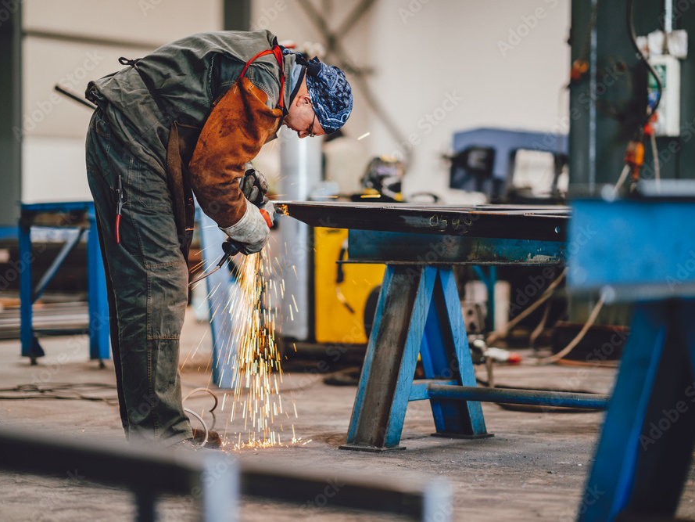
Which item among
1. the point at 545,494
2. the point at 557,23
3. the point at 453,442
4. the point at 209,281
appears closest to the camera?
the point at 545,494

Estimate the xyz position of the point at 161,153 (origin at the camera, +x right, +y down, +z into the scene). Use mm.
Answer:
(-524, -302, 2146)

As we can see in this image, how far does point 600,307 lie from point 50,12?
9.25 metres

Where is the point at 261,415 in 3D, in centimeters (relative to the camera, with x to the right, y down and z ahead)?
(-37, 66, 325)

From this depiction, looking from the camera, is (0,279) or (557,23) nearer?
(0,279)

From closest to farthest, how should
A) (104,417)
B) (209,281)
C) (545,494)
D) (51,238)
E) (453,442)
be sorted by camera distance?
(545,494), (453,442), (104,417), (209,281), (51,238)

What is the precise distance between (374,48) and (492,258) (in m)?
10.9

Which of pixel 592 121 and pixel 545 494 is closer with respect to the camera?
pixel 545 494

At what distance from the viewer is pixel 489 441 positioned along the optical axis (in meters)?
2.70

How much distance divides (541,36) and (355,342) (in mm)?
6874

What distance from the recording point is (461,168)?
724 centimetres

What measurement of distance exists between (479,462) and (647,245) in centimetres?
136

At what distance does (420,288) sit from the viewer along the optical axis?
8.28 feet

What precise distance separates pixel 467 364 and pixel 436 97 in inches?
364

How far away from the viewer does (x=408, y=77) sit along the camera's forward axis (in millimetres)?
12108

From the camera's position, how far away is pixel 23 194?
10.8m

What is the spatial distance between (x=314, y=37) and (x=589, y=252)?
40.6ft

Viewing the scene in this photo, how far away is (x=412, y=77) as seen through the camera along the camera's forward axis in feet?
39.4

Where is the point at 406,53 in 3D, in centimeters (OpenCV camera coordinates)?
(95, -333, 1215)

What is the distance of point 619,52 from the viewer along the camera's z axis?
15.9ft

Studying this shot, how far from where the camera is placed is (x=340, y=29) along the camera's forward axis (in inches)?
510

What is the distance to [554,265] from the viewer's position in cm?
259
